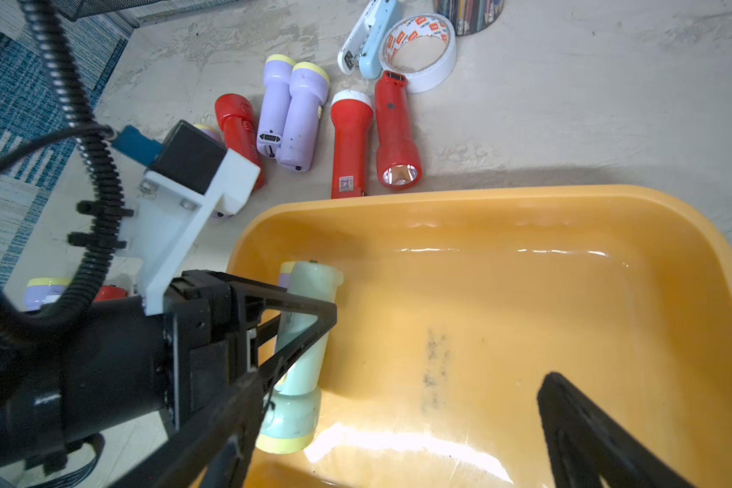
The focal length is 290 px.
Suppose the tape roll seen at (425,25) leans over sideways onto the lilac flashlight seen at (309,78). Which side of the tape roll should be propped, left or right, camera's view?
left
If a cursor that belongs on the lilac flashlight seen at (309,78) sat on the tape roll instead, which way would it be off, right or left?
right
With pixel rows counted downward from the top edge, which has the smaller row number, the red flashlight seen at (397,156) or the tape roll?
the tape roll
